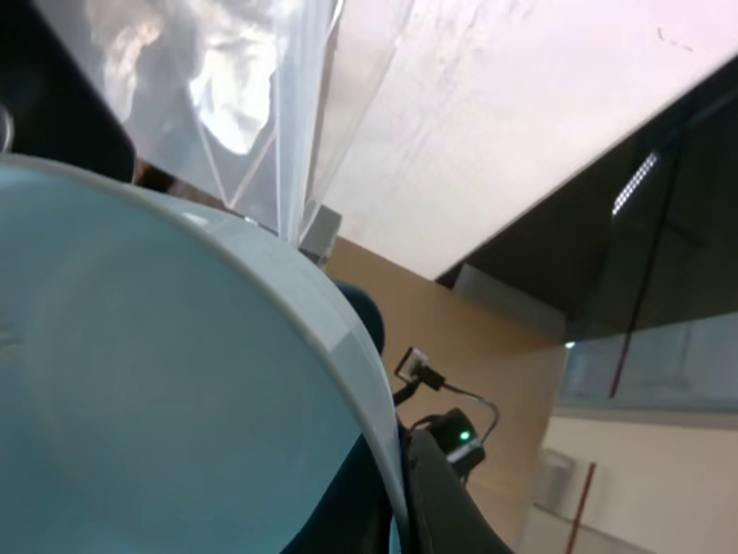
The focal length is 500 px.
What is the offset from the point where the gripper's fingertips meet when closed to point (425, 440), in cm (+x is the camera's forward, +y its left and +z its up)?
(-1.0, -0.7, 0.6)

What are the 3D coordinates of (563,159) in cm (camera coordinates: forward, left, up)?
(62.6, -24.8, 15.0)

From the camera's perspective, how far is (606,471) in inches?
88.43

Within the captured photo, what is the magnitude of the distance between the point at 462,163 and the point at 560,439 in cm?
229.5

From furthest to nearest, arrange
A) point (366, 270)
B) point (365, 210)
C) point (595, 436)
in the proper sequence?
point (595, 436)
point (366, 270)
point (365, 210)

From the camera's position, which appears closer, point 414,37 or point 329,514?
point 329,514

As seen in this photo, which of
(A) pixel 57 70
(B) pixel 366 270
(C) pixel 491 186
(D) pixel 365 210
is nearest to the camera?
(A) pixel 57 70

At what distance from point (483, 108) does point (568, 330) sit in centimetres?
94.4

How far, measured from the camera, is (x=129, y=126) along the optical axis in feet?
0.57

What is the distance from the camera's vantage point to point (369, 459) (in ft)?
0.25

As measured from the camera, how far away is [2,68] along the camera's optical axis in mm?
147

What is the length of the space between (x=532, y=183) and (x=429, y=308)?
0.59m

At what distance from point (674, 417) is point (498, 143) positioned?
72.74 inches

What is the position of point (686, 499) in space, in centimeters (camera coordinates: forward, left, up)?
(184.0, -121.1, -84.8)

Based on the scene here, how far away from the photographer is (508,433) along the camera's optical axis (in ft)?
3.99

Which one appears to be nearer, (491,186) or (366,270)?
(491,186)

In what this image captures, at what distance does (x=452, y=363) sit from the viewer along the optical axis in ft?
4.02

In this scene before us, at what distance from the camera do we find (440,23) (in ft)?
1.69

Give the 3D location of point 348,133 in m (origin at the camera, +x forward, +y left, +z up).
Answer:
(0.765, 0.031, 0.220)

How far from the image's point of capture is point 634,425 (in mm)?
2151

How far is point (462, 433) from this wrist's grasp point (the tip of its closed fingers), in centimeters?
53.6

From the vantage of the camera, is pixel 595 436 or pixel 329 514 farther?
pixel 595 436

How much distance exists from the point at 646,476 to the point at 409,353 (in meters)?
1.95

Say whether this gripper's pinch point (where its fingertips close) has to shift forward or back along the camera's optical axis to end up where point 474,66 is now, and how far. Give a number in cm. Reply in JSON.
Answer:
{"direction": "forward", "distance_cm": 45.4}

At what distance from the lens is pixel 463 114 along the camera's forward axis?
63.1 centimetres

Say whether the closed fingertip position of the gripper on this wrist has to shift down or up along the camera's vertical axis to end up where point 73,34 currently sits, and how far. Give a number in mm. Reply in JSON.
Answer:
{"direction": "up", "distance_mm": 94}
